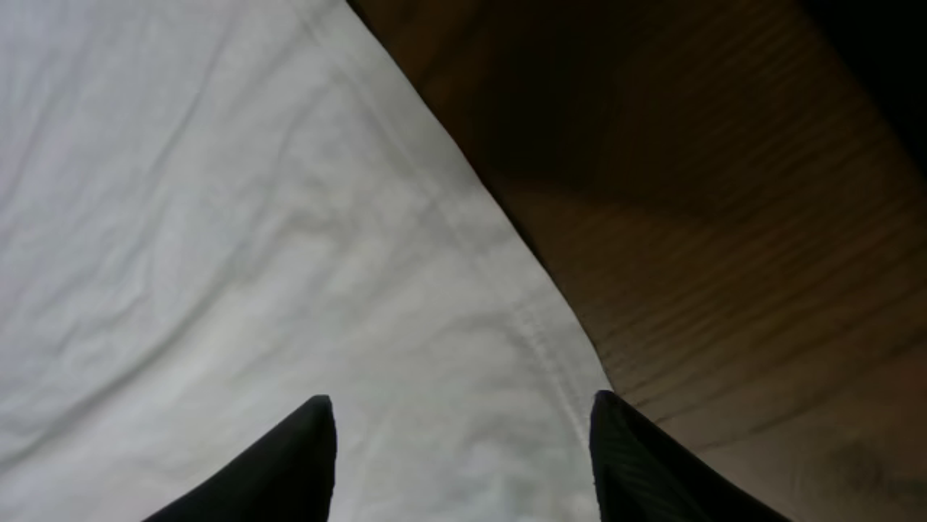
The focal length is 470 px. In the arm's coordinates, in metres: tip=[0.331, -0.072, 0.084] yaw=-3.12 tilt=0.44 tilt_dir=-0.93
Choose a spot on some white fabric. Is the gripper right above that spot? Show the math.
White fabric: pixel (265, 255)
Where the gripper would land: (523, 330)
Gap right in the image ≈ -0.118 m
Gap up in the image ≈ 0.027 m
Image right, in the arm's axes = (cos(yaw), sin(yaw)) = (cos(-3.12), sin(-3.12)) = (-1.000, -0.022)
Image up, in the arm's axes = (-sin(yaw), cos(yaw)) = (0.022, -1.000)
Move = gap right × image right + gap up × image up = -0.118 × (-1.000, -0.022) + 0.027 × (0.022, -1.000) = (0.119, -0.024) m
Goal = tip + move = (0.331, -0.072) + (0.119, -0.024) = (0.450, -0.096) m
Distance to move = √(0.119² + (-0.024)²) = 0.121 m
Lined up (within 0.02 m)? 0.121 ≥ 0.02, so no
